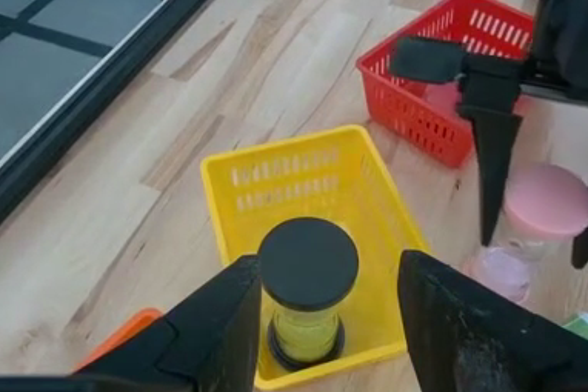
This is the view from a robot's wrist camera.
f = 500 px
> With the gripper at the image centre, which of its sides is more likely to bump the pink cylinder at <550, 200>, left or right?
Right
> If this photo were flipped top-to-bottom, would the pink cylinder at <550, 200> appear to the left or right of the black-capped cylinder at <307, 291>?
Right
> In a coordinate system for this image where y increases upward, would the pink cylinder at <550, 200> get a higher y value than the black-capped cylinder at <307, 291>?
Yes
